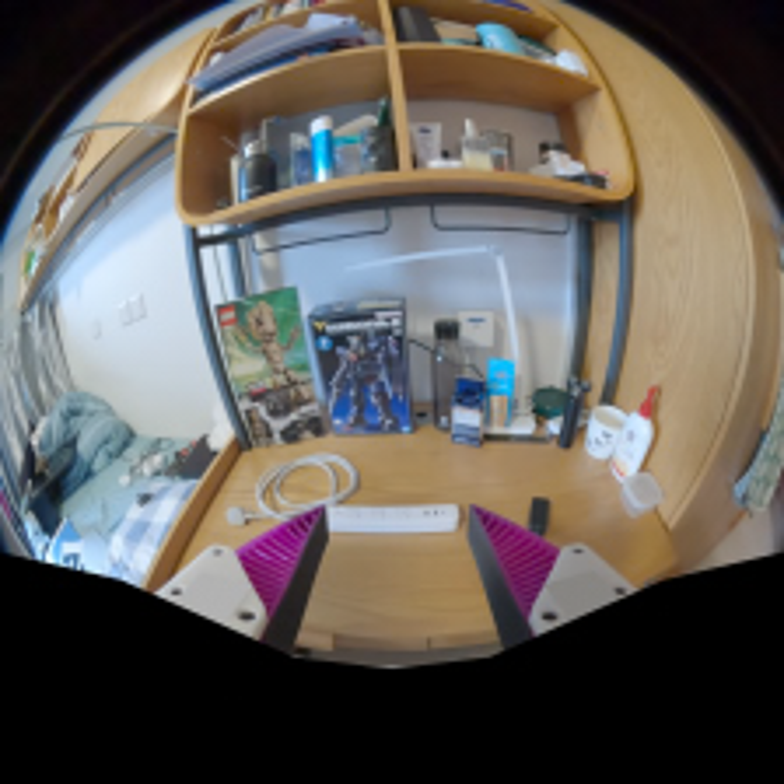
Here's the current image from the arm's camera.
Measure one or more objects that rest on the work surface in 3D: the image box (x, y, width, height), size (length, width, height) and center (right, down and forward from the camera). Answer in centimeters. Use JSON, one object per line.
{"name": "white power strip", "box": [326, 504, 132, 28], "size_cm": [22.1, 3.6, 2.8], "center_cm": [-0.1, 21.9, 47.8]}

